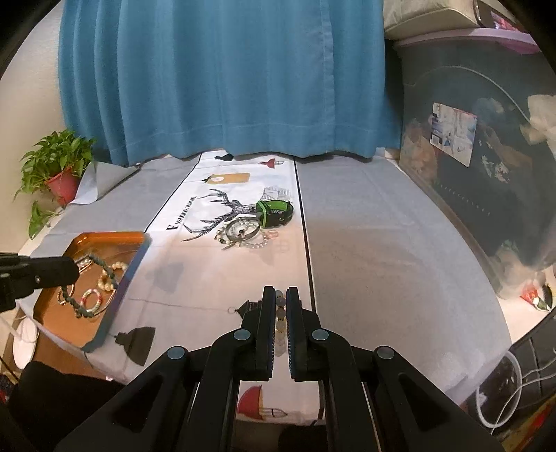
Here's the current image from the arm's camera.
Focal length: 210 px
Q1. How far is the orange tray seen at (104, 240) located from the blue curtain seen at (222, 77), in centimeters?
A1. 52.5 centimeters

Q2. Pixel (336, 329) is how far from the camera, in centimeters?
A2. 22.5 centimeters

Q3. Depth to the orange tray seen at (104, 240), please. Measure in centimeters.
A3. 35.3 centimeters

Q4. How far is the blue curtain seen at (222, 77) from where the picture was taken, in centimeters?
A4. 47.2 centimeters

